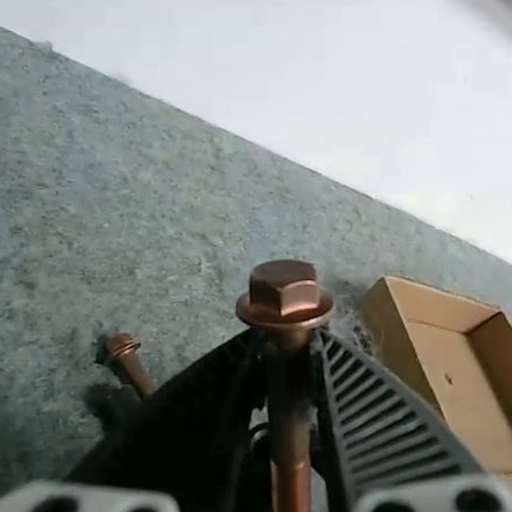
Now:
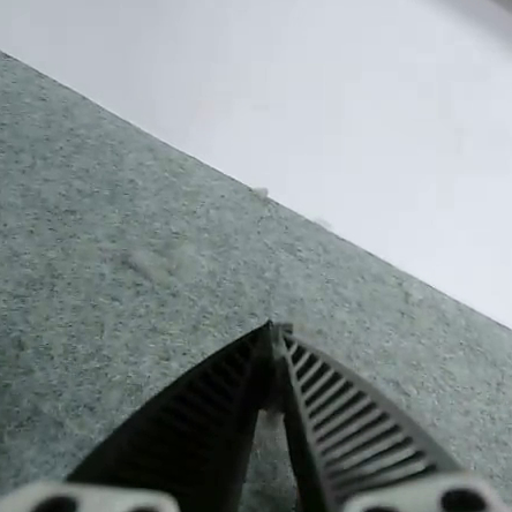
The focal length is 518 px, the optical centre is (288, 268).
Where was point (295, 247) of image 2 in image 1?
[91, 108]
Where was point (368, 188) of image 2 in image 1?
[165, 37]
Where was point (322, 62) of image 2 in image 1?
out of view
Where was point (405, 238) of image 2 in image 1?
[212, 91]
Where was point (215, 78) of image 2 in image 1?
out of view
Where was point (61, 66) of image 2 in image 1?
out of view
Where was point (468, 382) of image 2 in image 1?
[276, 227]
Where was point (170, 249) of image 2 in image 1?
out of view
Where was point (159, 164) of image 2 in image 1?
out of view
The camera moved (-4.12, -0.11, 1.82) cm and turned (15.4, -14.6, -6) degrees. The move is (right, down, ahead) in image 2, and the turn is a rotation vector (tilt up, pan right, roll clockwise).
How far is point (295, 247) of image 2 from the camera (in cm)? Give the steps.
Match in image 1: (91, 108)
Lens distortion: small
Corrected for the turn = (91, 108) rotated by (-15.4, 14.6, 6) degrees = (246, 246)
Shift in x = 246 − 295 = -49 px
Pixels from centre = 246 − 288 = -42 px
Depth = (focal length × move right − pixels from centre × move ahead) / shift = (518 × (-4.12) − (-42) × 1.82) / (-49) = (-2134.16 − (-76.44)) / (-49) = -2057.72 / (-49) = 42.0 cm
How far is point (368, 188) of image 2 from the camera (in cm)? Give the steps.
Match in image 1: (165, 37)
Lens distortion: small
Corrected for the turn = (165, 37) rotated by (-15.4, 14.6, 6) degrees = (319, 189)
Shift in x = 319 − 368 = -49 px
Pixels from centre = 319 − 288 = 31 px
Depth = (focal length × move right − pixels from centre × move ahead) / shift = (518 × (-4.12) − 31 × 1.82) / (-49) = (-2134.16 − 56.42) / (-49) = -2190.58 / (-49) = 44.7 cm
